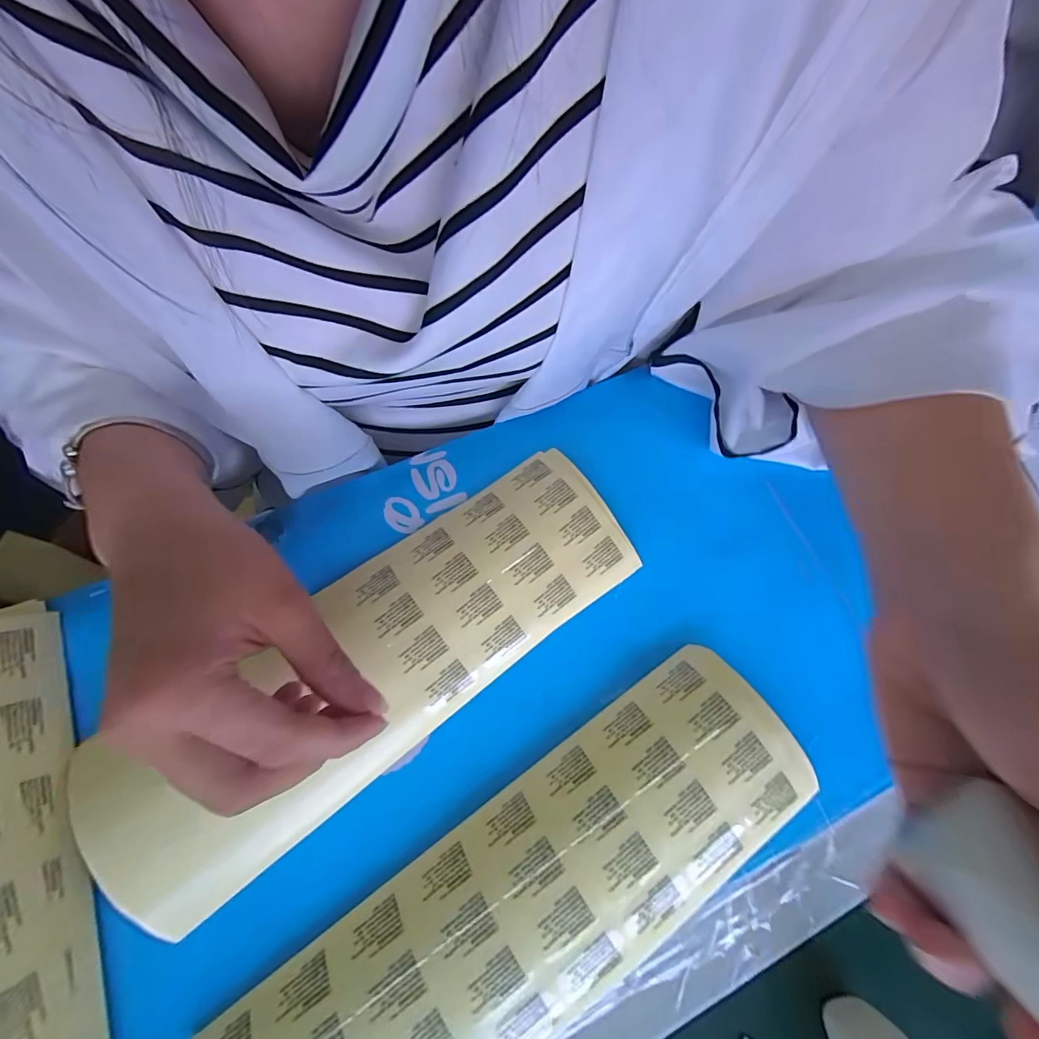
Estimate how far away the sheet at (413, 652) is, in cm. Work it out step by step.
Endpoints: (90, 877), (584, 474)
Actual size ≈ 35.0 cm
Apparent size = √((584 − 90)² + (877 − 474)²) = 638 px
Focal length ≈ 450 px
Distance from the camera = focal length × actual size ÷ apparent size = 450 × 35.0 ÷ 638 = 24.7 cm
